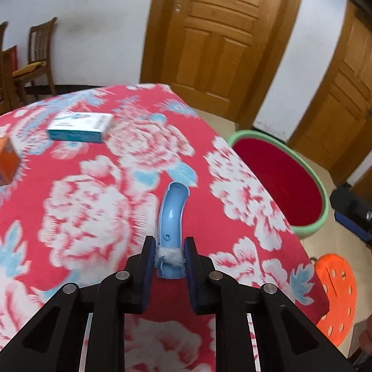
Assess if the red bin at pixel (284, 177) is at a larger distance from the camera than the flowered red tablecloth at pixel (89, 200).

yes

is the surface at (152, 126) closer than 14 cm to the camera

no

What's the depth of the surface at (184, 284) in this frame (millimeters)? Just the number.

129

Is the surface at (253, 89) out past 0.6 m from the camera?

yes

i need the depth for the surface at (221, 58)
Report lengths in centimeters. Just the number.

115.2

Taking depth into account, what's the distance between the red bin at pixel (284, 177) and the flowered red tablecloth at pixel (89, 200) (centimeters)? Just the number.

43.2

